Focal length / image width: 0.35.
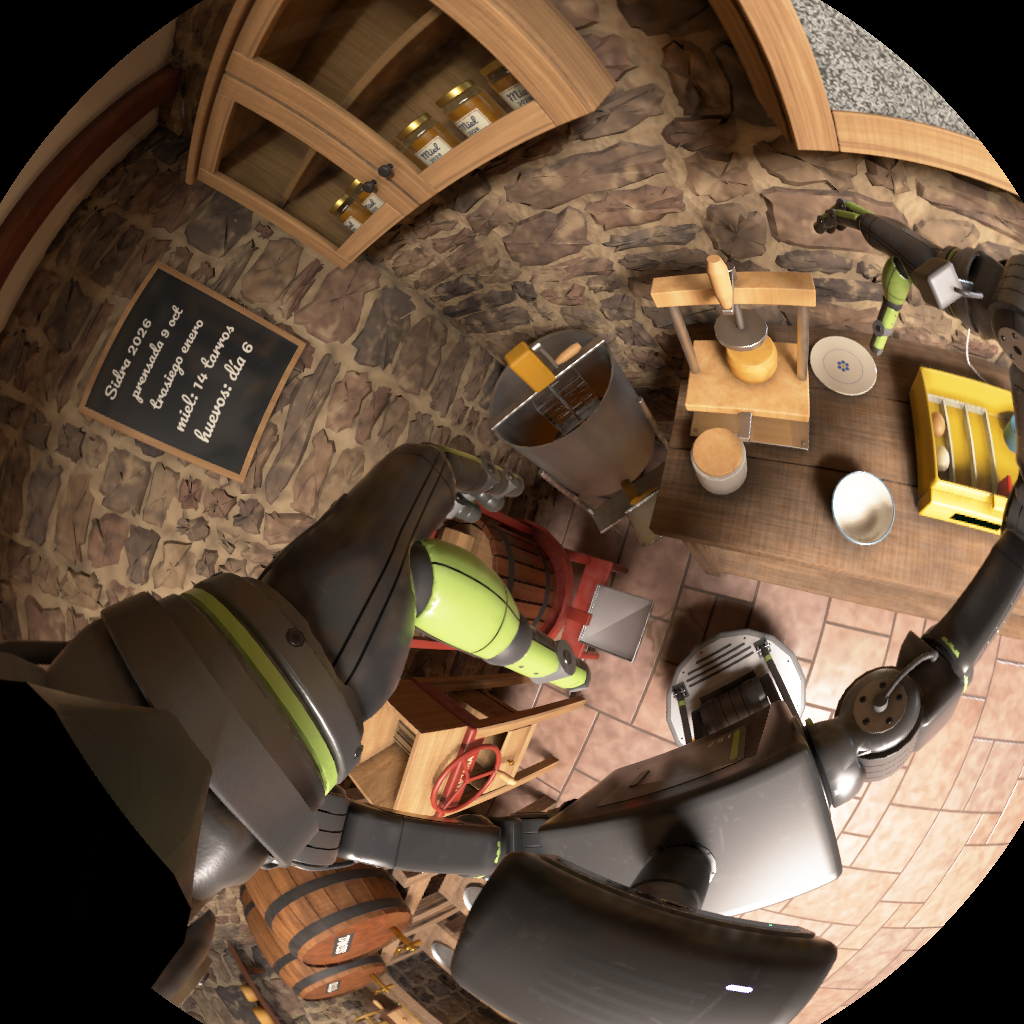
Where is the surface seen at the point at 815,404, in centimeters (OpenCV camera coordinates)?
(66.8, -23.6, 57.0)

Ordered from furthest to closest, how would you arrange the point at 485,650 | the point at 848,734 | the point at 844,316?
1. the point at 844,316
2. the point at 848,734
3. the point at 485,650

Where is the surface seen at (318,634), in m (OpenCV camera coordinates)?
(-0.040, 0.025, 0.064)

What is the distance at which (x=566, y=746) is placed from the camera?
146.2cm

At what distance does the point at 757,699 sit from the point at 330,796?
1.14 m

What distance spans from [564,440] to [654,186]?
64.3 centimetres

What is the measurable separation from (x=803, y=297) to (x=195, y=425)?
4.212ft

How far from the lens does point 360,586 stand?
0.08m

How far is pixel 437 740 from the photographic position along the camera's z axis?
2.756 feet

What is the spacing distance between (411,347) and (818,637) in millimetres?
1875

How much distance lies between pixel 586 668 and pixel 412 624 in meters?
0.10

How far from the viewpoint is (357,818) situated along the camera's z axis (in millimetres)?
213

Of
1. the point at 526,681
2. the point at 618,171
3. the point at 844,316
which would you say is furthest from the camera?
the point at 526,681

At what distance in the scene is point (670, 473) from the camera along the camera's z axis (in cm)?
75.4

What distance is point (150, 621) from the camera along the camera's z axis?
0.04 m

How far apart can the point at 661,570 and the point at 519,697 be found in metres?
0.96

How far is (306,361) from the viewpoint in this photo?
34.78 inches

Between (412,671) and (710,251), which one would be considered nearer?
(710,251)

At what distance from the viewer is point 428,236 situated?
2.634 feet

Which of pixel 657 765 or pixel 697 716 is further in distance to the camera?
pixel 697 716

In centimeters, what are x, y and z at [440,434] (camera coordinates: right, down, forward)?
(-26.6, -28.8, 130.2)

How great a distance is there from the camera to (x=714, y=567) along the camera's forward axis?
1139 mm

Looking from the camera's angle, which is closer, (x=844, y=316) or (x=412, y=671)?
(x=844, y=316)
